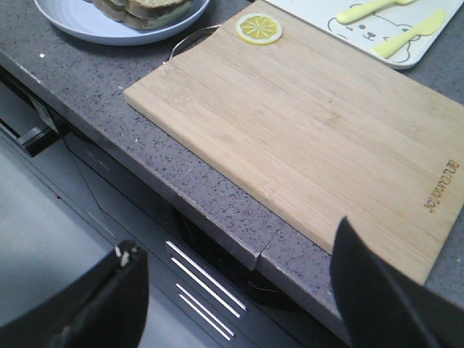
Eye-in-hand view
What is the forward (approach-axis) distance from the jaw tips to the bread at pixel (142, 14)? about 0.354 m
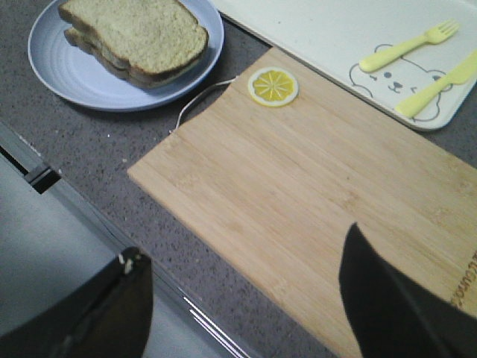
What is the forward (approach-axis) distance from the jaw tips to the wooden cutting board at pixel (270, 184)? about 0.235 m
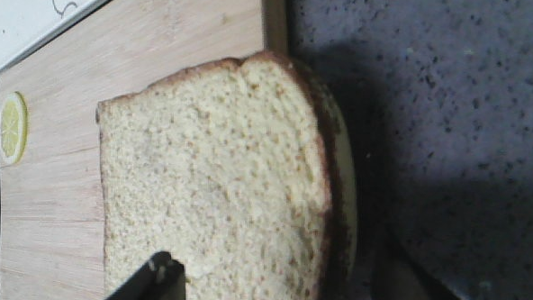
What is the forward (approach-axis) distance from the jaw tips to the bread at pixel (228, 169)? about 0.057 m
